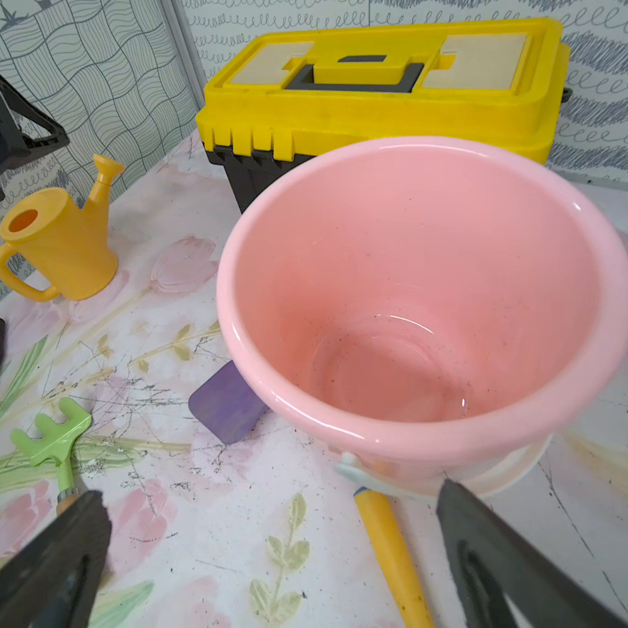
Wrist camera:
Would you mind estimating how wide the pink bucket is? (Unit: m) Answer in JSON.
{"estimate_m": 0.202}
